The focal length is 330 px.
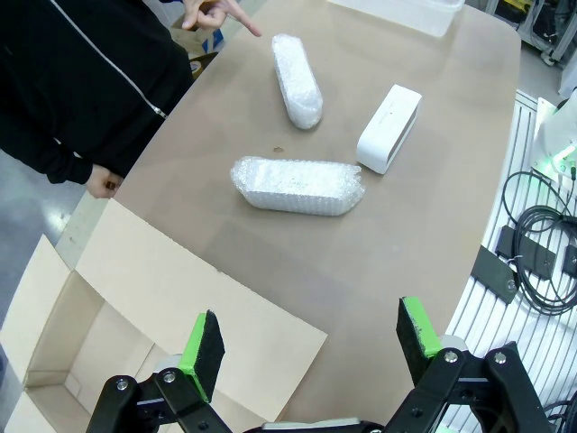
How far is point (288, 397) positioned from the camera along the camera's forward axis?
1.037 feet

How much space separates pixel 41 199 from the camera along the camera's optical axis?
1682 mm

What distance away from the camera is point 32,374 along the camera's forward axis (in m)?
0.372

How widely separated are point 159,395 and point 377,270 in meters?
0.401

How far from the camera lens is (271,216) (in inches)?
19.57

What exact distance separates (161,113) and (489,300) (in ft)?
2.569

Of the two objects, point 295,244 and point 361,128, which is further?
point 361,128

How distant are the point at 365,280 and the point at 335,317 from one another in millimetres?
67

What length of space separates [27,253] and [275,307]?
2.037 m

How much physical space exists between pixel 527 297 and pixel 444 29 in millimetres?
565

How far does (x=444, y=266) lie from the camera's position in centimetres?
43.7

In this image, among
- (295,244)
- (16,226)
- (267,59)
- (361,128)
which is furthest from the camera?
(16,226)

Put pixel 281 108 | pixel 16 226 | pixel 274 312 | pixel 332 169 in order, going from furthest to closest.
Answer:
1. pixel 16 226
2. pixel 281 108
3. pixel 332 169
4. pixel 274 312

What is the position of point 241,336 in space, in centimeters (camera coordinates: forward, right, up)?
(34.1, -5.1, -12.7)

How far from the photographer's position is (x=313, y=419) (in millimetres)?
399

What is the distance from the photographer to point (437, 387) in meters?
0.080

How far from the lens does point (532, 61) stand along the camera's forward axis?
1.513 meters

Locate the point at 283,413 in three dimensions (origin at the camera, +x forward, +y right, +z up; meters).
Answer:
(0.404, -0.006, -0.272)

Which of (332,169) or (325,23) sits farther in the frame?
(325,23)

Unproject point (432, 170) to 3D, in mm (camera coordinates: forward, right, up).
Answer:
(482, 230, 78)

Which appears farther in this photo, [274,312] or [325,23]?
[325,23]

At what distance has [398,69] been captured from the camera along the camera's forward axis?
21.63 inches

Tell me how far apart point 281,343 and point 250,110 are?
407mm
